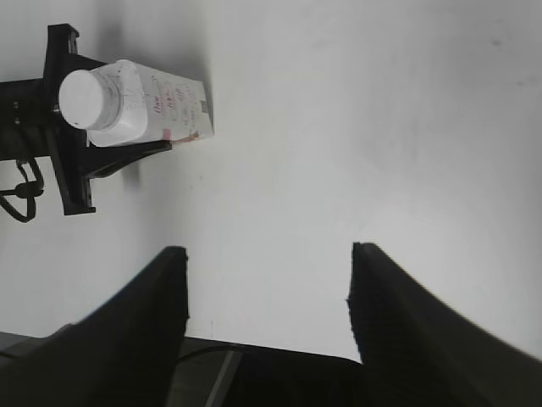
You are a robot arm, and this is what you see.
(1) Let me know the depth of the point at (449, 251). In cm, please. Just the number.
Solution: 31.6
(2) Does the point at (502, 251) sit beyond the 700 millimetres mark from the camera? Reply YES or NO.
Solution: NO
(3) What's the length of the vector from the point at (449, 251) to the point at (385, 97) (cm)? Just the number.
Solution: 12.7
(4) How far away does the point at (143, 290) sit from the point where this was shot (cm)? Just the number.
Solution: 9.1
